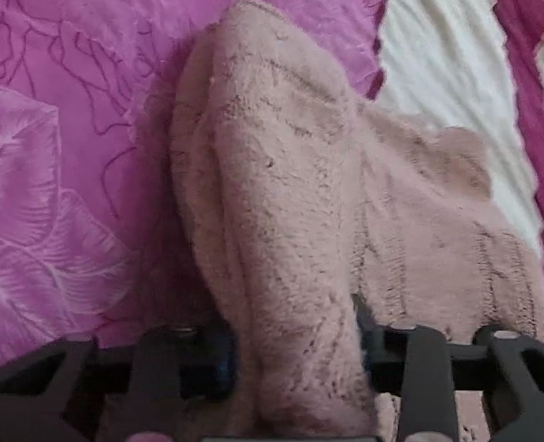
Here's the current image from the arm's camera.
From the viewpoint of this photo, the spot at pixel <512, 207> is 45.4 centimetres away.
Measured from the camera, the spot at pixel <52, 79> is 15.7 centimetres away.
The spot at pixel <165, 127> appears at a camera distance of 18.9 centimetres.
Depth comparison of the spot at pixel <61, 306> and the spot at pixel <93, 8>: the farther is the spot at pixel <93, 8>.
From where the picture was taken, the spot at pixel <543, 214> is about 52.3 centimetres away.
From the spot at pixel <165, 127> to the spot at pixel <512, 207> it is 39.7 centimetres.
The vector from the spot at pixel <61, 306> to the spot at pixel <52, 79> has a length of 8.2 centimetres.
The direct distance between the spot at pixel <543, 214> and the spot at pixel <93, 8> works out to 54.3 centimetres.
